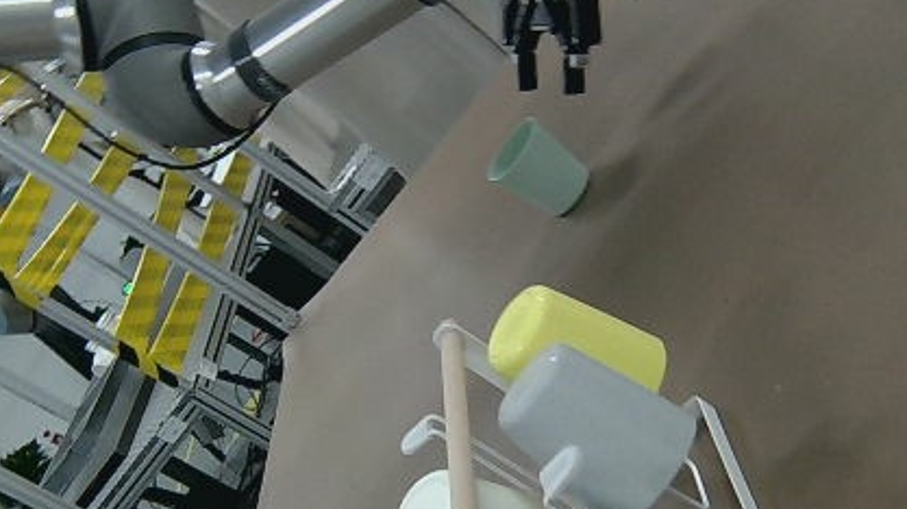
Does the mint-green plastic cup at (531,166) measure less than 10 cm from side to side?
yep

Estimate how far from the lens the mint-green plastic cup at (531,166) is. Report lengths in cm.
101.1 cm

